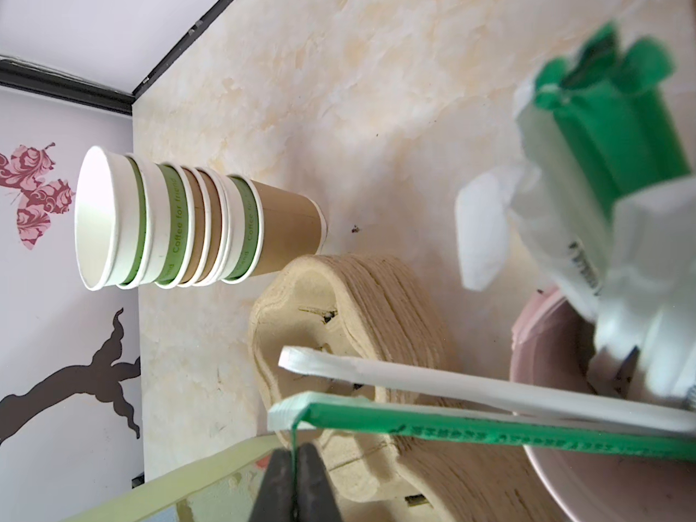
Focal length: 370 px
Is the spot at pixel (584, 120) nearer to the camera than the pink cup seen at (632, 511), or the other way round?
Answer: The spot at pixel (584, 120).
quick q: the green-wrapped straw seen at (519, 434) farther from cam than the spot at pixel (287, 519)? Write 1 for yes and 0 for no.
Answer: 1
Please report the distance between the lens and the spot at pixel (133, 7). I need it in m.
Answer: ~0.482 m.
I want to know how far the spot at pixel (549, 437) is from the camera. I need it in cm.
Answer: ~13.5 cm.
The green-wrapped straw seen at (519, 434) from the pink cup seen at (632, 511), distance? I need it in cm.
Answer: ~5.4 cm.
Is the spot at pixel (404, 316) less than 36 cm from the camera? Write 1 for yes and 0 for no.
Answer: 1
